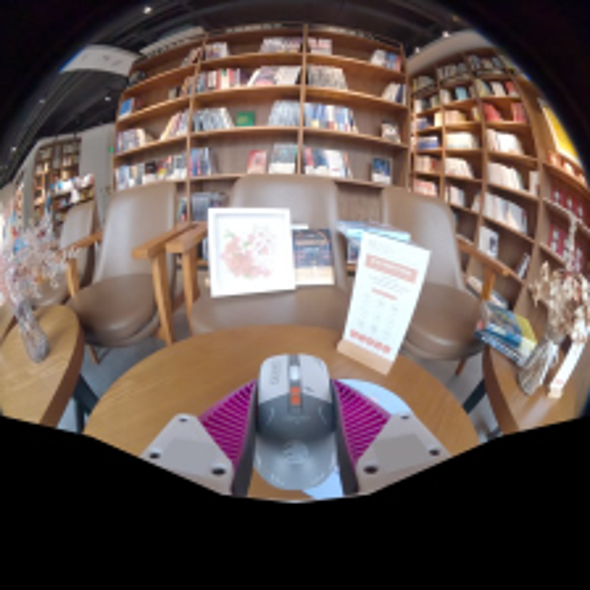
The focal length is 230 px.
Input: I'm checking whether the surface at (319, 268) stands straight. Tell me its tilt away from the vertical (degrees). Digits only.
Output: 33
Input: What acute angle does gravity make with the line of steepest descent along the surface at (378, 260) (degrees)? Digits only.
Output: 2
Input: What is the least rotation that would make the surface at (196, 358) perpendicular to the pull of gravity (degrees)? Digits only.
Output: 0
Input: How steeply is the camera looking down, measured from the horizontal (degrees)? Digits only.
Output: 30
